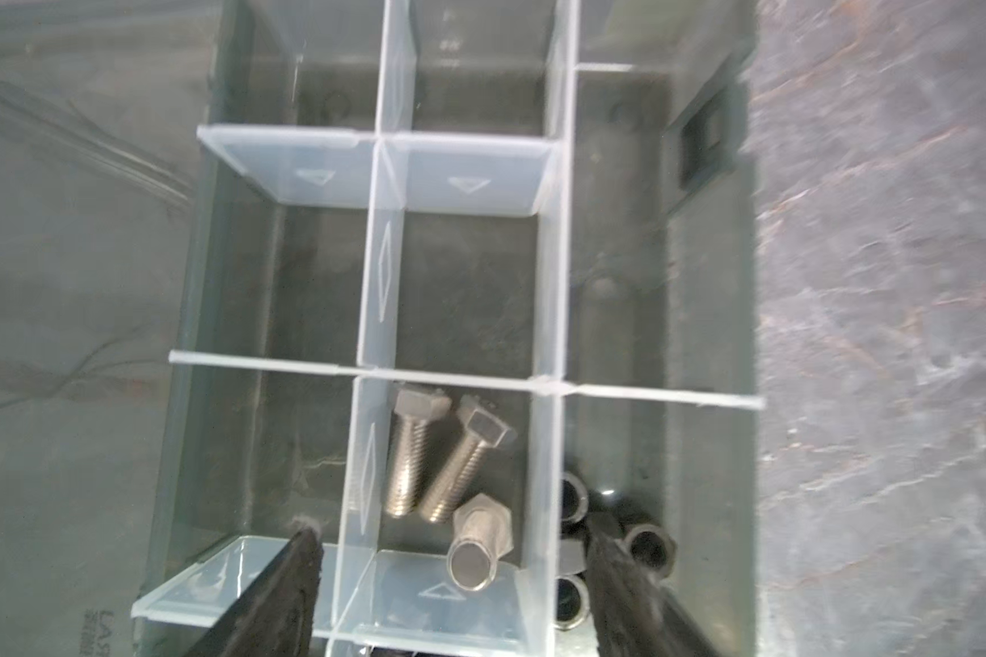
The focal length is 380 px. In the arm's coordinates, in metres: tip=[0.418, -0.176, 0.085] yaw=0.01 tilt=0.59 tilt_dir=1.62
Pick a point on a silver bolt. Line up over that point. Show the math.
Silver bolt: at (488, 431)
Going straight down, the gripper lands at: (454, 484)
Error right in the image ≈ 0.014 m
Error up in the image ≈ 0.020 m
Image right, in the arm's axes = (cos(yaw), sin(yaw)) = (cos(0.01), sin(0.01)) = (1.000, 0.010)
Image up, in the arm's axes = (-sin(yaw), cos(yaw)) = (-0.010, 1.000)
Move = error right * image right + error up * image up = 0.014 * (1.000, 0.010) + 0.020 * (-0.010, 1.000) = (0.014, 0.020) m
New position = tip + move = (0.418, -0.176) + (0.014, 0.020) = (0.432, -0.156) m
Length of the move = sqrt(0.014^2 + 0.020^2) = 0.024 m
Lined up to begin with (within 0.02 m)? 0.024 >= 0.02, so no
